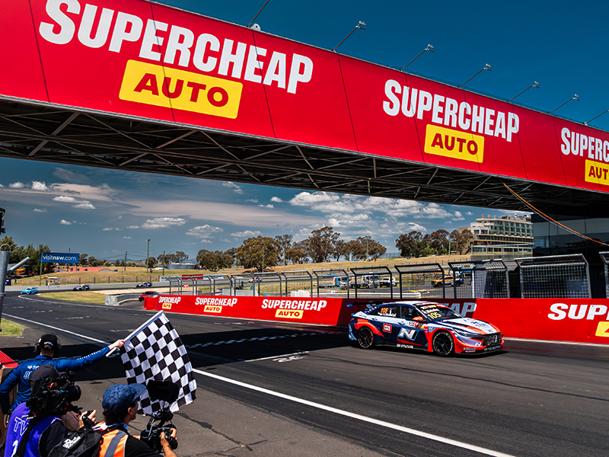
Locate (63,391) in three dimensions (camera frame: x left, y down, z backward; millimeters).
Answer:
(1996, 1347, -3483)

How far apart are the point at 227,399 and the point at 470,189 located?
14971mm

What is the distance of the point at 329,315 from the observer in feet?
63.1

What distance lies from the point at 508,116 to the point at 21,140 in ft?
51.8

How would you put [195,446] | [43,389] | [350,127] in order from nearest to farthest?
[43,389] < [195,446] < [350,127]

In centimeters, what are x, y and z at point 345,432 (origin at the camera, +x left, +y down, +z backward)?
(-54, 268, -554)

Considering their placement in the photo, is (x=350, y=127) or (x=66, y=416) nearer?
(x=66, y=416)

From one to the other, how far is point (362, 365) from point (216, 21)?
891 centimetres

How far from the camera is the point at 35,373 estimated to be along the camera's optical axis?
355 centimetres

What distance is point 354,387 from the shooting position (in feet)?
25.8

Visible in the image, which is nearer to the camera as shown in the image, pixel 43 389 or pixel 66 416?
pixel 43 389

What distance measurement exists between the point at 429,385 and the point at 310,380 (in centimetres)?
230

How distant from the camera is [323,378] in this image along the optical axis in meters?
8.61

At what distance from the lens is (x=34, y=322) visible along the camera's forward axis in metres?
22.4

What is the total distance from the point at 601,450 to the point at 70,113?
1050 cm

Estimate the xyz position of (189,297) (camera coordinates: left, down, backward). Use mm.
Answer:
(7793, 4655, -28407)

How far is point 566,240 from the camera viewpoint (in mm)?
26326

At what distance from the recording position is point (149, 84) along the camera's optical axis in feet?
30.1

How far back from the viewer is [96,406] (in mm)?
7048

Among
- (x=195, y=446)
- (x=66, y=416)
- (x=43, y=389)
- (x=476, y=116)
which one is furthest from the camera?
(x=476, y=116)

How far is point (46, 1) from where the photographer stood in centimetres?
835

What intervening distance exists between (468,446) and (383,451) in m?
1.02
